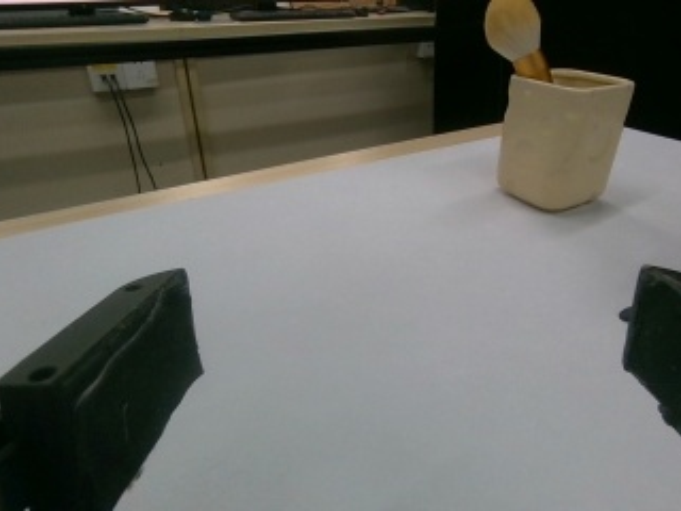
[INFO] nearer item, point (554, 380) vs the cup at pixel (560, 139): point (554, 380)
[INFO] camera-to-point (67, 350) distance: 6.6 cm
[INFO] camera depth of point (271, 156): 167.7 cm
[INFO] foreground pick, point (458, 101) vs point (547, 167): point (547, 167)
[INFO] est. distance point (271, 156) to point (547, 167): 138.8 cm
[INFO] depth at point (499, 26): 37.0 cm
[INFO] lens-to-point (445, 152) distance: 56.0 cm
